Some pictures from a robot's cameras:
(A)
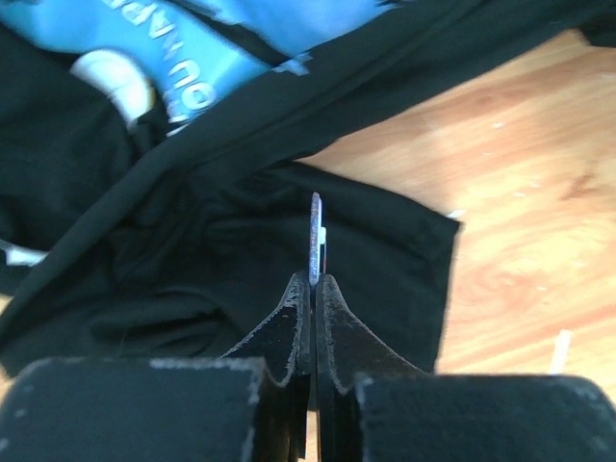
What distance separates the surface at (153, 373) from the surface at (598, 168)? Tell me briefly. The distance is about 10.6 inches.
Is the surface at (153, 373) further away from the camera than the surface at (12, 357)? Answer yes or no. No.
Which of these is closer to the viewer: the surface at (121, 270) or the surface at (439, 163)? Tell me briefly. It looks like the surface at (121, 270) is nearer.
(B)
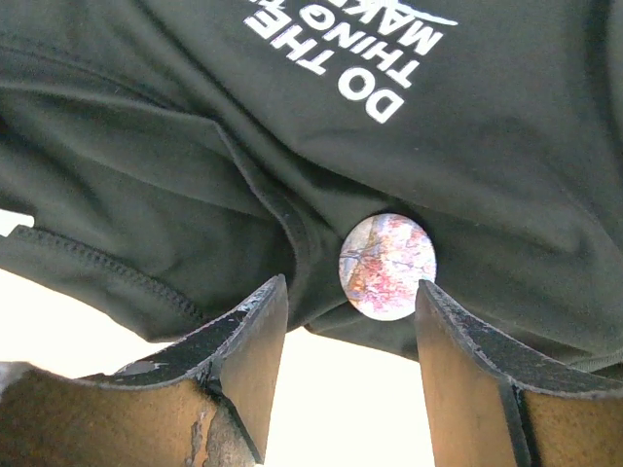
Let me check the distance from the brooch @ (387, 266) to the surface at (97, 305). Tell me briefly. Roughly 4.9 inches in a straight line.
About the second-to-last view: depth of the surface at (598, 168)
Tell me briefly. Approximately 9.1 inches.
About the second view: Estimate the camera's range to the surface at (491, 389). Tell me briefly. Maybe 2.5 inches.
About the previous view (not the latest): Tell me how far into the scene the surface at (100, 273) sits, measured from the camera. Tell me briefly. Roughly 7.0 inches from the viewpoint.
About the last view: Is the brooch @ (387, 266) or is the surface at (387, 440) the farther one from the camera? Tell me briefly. It would be the surface at (387, 440).
